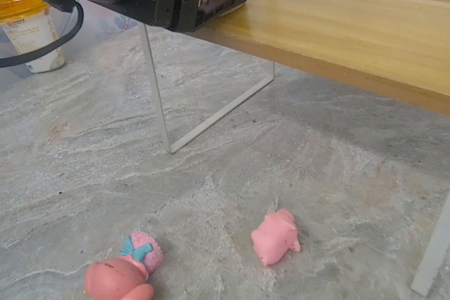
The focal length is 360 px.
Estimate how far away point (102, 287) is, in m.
0.270
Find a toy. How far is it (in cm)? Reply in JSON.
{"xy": [273, 238], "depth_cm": 29.7}
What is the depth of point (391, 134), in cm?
41.9
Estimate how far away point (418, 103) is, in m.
0.201
